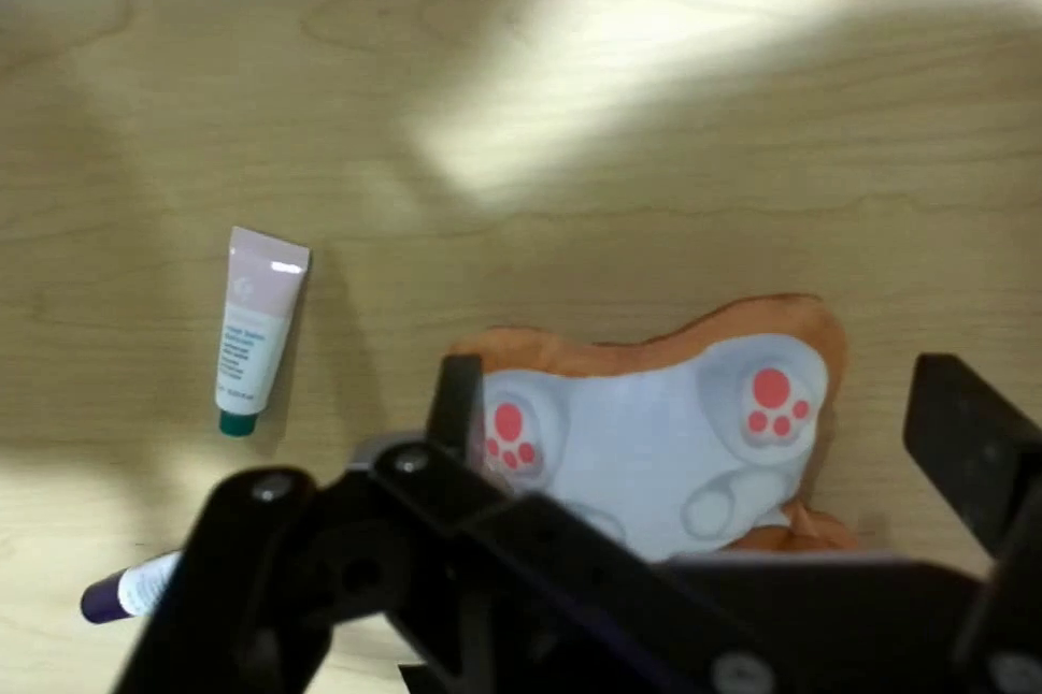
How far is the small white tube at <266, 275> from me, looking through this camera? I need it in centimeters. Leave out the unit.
24.4
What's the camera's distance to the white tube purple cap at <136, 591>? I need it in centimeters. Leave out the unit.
29.1
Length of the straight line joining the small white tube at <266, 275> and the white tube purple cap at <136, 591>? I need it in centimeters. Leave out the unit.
14.0
